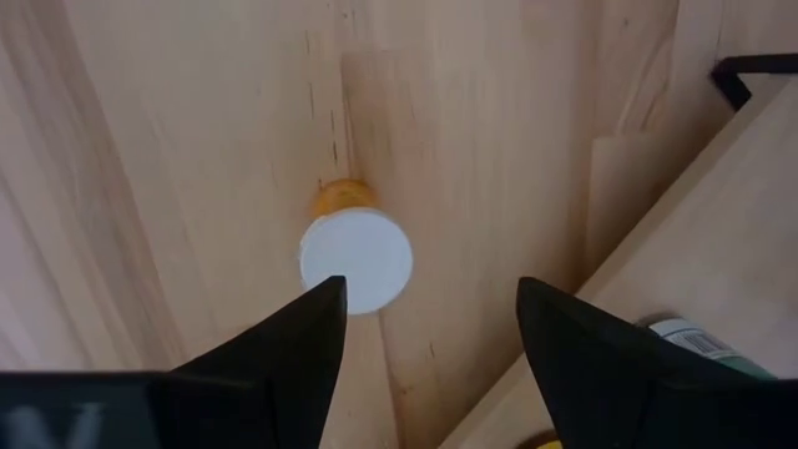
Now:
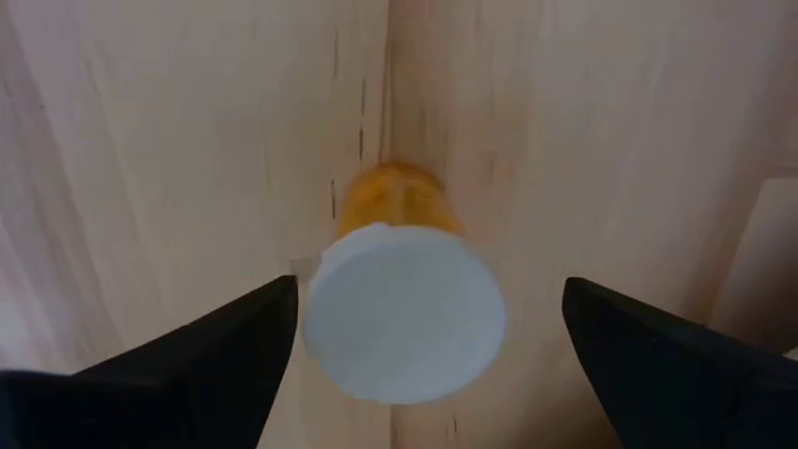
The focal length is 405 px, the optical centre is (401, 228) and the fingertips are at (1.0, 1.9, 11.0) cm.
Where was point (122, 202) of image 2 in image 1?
[175, 213]
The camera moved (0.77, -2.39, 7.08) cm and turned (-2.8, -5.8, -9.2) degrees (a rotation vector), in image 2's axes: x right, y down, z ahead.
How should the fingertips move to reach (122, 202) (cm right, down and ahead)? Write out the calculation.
Match in image 1: (175, 213)
Lens distortion: small
Without the rotation = (175, 213) rotated by (2.8, 5.8, 9.2) degrees = (231, 163)
Shift in x = 231 − 122 = 109 px
Pixels from centre = 231 − 401 = -170 px
Depth = (focal length × move right − pixels from centre × move ahead) ÷ shift = (405 × 0.77 − (-170) × 7.08) ÷ 109 = (311.85 − (-1203.6)) ÷ 109 = 1515.45 ÷ 109 = 13.9 cm
Right of the camera = (x − centre x) × depth ÷ focal length = (122 − 401) × 13.9 ÷ 405 = -9.6 cm
Down from the camera = (y − centre y) × depth ÷ focal length = (202 − 228) × 13.9 ÷ 405 = -0.9 cm
From the fingertips = (right, down, depth) − fingertips = (-9.6, -0.9, 13.9) − (1.0, 1.9, 11.0) = (-10.6, -2.8, 2.9) cm
Is that point where the fingertips would close? no
